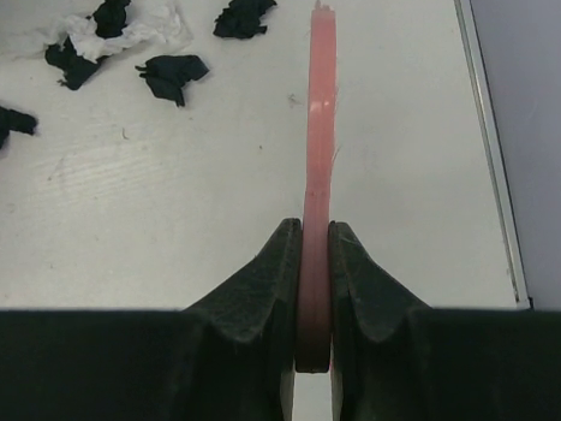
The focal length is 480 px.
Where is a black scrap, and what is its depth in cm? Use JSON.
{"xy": [237, 22], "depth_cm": 39.7}
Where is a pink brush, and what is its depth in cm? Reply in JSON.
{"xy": [315, 298], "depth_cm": 11.4}
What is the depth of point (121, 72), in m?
0.39
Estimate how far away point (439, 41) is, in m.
0.46
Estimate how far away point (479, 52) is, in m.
0.48
